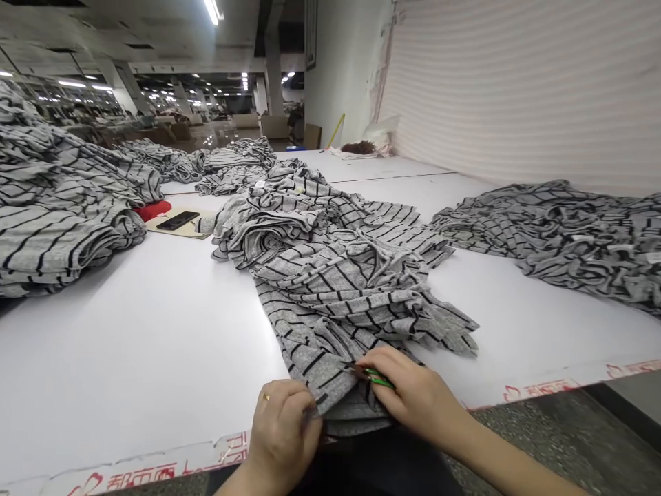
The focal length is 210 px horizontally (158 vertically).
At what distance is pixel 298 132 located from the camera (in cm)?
692.4

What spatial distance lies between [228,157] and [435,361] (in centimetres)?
142.6

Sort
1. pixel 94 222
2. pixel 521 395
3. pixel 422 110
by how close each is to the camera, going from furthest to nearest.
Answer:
pixel 422 110 > pixel 94 222 > pixel 521 395

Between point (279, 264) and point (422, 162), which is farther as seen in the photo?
point (422, 162)

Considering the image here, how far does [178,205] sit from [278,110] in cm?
953.7

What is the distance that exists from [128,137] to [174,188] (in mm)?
9795

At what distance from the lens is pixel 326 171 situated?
155.2cm

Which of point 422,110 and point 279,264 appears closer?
point 279,264

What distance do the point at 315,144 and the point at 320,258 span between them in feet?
11.01

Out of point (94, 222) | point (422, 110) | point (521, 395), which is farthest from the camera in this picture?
point (422, 110)

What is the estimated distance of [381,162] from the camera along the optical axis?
176.1 centimetres

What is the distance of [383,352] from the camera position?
0.29 m

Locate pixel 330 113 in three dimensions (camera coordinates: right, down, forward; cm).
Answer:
(-2.9, -226.7, 276.5)

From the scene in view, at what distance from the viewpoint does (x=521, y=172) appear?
1.31m

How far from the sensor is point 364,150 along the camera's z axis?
181.5 cm

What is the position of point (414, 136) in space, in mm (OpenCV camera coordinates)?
(600, -1094, 1706)

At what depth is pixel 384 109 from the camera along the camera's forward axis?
1.94 m

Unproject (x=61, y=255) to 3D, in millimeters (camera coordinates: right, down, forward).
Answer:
(-580, 23, 375)

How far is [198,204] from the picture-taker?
0.90 metres

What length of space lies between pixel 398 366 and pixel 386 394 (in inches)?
1.79

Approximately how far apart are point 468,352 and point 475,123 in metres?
1.61

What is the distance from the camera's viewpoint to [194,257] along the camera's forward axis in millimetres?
598
